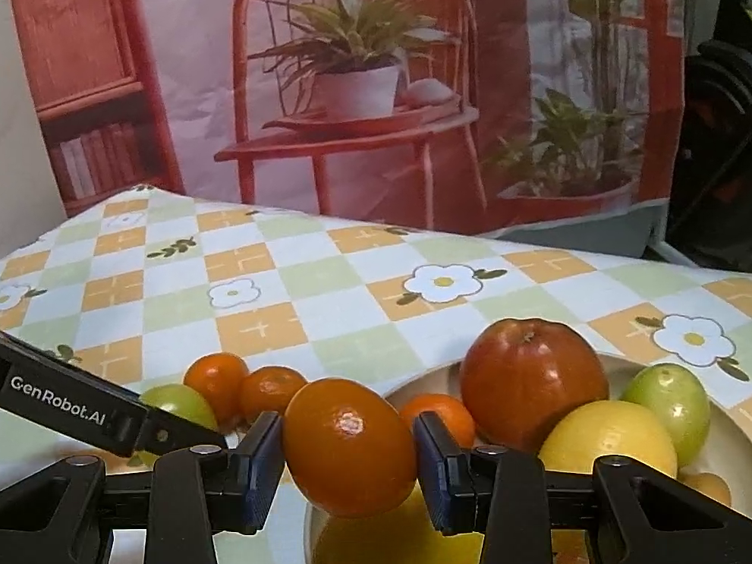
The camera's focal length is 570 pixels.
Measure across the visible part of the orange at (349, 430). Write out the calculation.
True size ≈ 3.4 cm
Endpoints: (349, 380), (349, 517)
Size in the image = 517 − 380 = 137 px
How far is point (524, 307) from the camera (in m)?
0.369
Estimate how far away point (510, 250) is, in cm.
44.2
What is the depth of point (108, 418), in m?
0.179
